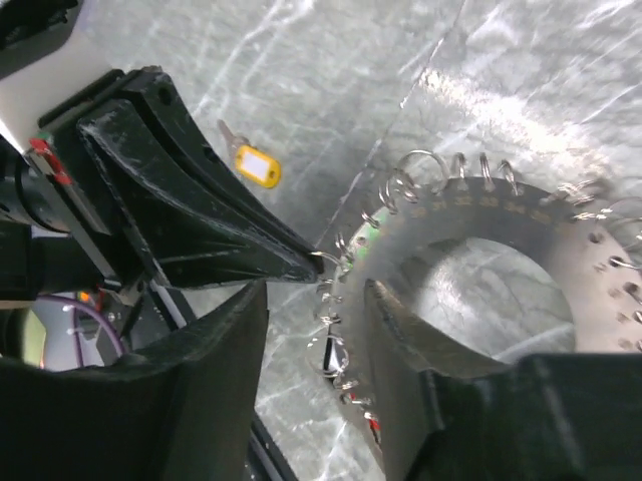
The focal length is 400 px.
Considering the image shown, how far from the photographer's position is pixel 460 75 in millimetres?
203

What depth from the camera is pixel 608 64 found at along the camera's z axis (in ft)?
0.536

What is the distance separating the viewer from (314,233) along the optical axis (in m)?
0.262

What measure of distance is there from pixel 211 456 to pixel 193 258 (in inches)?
5.08

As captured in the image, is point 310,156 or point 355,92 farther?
point 310,156

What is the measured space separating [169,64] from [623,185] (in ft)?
1.279

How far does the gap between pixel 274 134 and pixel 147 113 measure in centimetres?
13.0

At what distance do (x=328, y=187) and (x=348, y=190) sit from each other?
0.016m

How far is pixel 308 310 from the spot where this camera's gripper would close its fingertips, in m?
0.118

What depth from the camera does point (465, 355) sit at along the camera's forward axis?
7.8 centimetres

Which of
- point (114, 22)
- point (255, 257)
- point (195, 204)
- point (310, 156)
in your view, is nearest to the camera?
point (195, 204)

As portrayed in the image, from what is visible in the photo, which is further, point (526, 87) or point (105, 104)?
point (526, 87)

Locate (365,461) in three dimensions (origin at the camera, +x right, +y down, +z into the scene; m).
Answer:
(0.022, 0.132, 0.232)

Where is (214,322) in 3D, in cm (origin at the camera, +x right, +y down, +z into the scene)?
(-2.9, 2.1, 10.0)

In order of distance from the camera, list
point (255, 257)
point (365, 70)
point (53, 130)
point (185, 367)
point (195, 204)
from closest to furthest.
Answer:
point (185, 367), point (53, 130), point (195, 204), point (255, 257), point (365, 70)

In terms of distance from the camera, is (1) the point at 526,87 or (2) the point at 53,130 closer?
(2) the point at 53,130

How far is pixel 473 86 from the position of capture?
0.198 metres

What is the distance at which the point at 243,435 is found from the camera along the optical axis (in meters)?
0.112

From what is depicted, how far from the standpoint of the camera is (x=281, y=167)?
283 mm

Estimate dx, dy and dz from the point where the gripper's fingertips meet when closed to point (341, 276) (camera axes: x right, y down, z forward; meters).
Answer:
(0.012, 0.001, 0.053)

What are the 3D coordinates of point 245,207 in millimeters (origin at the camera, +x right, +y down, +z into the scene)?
(-40, -15, 191)

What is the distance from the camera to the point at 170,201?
0.168 m

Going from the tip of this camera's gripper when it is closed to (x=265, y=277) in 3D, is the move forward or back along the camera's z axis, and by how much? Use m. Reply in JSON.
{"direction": "forward", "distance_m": 0.058}

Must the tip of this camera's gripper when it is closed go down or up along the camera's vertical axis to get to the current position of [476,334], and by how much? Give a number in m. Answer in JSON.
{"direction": "down", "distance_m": 0.029}

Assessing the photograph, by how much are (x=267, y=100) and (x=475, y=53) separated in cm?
15.5

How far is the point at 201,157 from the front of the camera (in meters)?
0.183

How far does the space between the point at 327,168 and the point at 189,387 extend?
20.1 cm
